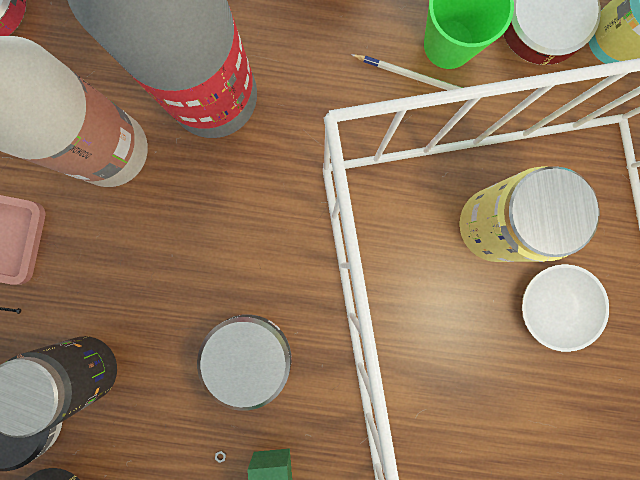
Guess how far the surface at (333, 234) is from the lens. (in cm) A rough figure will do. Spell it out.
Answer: fifty-six centimetres
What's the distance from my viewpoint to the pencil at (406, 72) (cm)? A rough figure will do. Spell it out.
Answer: fifty-six centimetres
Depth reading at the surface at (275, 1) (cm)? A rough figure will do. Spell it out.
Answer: fifty-seven centimetres
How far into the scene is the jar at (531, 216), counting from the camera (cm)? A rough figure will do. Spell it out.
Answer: forty-two centimetres
